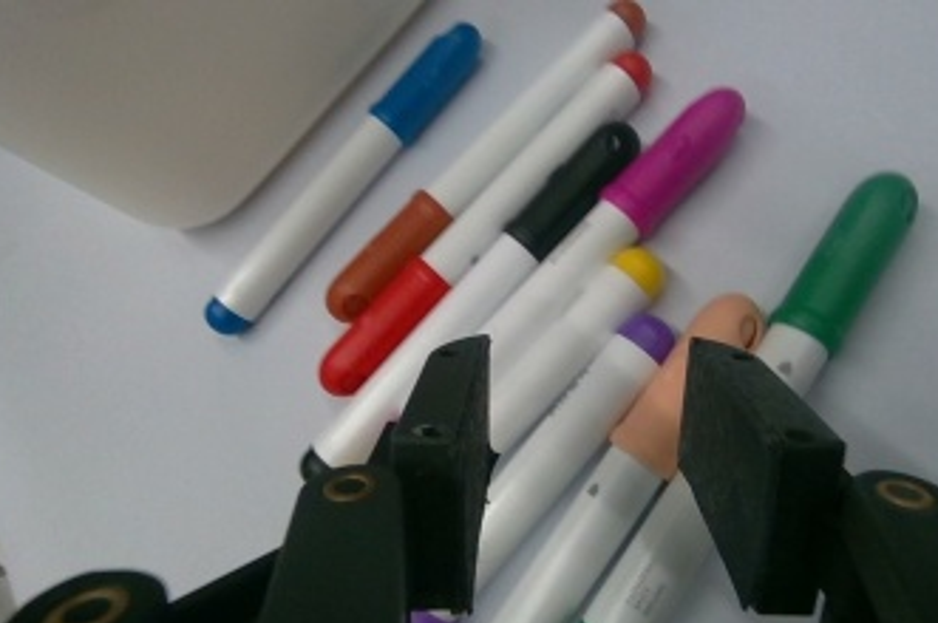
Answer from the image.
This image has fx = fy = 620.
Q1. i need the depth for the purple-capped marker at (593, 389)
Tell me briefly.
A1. 6.1 in.

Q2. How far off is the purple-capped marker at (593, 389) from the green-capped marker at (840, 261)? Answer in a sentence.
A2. They're about 2.6 in apart.

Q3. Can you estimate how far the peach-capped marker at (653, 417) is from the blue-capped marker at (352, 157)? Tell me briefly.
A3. 5.4 in

